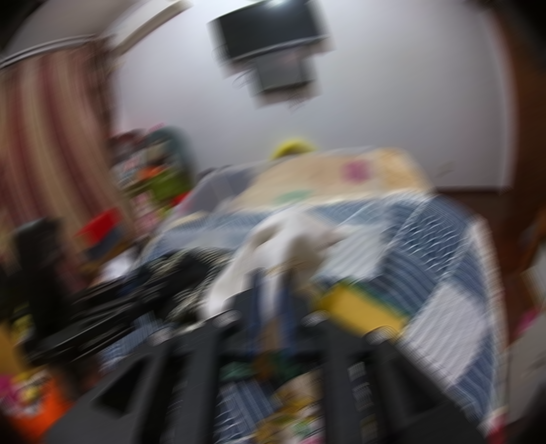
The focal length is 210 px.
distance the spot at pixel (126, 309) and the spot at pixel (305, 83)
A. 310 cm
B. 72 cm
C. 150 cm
C.

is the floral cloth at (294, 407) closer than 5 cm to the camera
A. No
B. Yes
A.

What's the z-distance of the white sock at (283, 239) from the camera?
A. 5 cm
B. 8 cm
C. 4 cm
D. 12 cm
D.

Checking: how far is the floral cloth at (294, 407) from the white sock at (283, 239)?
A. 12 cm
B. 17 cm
A.

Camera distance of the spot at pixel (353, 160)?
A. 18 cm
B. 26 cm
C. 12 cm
B.

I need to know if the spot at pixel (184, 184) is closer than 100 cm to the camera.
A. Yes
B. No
B.

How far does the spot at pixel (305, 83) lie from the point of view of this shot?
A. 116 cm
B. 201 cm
A.

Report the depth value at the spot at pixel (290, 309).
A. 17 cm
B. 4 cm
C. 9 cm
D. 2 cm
C.

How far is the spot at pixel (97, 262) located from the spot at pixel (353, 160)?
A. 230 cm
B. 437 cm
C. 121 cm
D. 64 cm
C.

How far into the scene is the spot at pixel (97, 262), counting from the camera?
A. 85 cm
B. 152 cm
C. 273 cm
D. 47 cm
A.

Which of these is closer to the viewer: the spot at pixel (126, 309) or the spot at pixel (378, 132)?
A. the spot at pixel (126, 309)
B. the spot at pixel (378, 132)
A.

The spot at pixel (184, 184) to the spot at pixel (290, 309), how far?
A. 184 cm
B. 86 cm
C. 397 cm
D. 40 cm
A.

